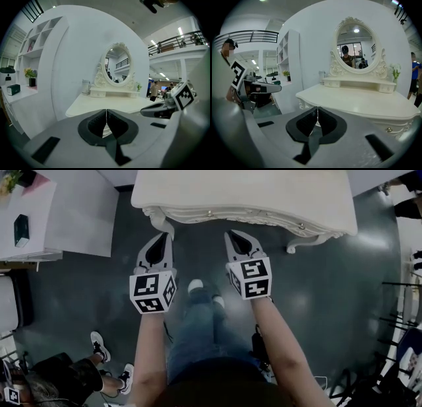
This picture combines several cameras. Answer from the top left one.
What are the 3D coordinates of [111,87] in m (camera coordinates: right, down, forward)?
(0.091, 0.050, 0.688)

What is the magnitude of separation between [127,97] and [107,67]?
51.3 cm

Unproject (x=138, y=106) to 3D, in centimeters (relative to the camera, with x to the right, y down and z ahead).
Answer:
(33.5, 21.9, 41.1)

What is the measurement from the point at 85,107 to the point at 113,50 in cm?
81.8

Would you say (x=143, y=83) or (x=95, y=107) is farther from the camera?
(x=143, y=83)

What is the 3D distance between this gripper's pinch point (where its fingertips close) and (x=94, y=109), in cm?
24.6

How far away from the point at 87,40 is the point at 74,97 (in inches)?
33.71

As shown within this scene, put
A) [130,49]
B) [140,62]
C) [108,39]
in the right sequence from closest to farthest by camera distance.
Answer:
1. [108,39]
2. [130,49]
3. [140,62]

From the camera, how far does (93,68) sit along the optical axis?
63.9 cm

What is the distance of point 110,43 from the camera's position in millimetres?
645

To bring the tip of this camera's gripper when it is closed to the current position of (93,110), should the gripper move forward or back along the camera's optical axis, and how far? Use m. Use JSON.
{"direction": "forward", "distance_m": 0.188}

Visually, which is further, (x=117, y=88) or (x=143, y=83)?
(x=143, y=83)

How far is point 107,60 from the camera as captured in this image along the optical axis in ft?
2.193

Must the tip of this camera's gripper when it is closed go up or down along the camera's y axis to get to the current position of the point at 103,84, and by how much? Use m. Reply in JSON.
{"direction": "up", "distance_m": 0.050}

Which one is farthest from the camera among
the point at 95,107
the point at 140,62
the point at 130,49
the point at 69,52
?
the point at 140,62

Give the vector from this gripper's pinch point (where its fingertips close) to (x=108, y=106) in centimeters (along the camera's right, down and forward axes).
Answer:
(1.7, 12.5, 26.4)

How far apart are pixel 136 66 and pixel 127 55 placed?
26.4 centimetres

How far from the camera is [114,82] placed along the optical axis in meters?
0.692

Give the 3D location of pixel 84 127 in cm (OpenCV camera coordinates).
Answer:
(-2.3, 4.8, 4.1)

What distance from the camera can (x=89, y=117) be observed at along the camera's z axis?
63 millimetres

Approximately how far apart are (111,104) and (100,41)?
864mm

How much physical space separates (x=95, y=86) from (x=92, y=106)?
322 millimetres

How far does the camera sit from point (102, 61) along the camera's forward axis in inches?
24.26

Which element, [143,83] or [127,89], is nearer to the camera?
[127,89]

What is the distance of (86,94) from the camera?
558mm

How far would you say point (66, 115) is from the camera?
196 millimetres

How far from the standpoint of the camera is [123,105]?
40.7 centimetres
